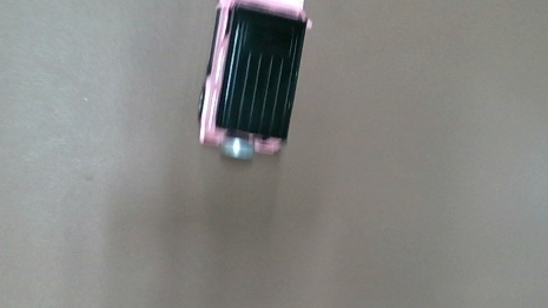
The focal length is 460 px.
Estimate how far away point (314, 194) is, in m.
0.318
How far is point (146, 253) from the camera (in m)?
0.300
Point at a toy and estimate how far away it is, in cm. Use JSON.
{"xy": [261, 19], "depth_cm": 24.5}
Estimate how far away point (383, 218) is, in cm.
33.1
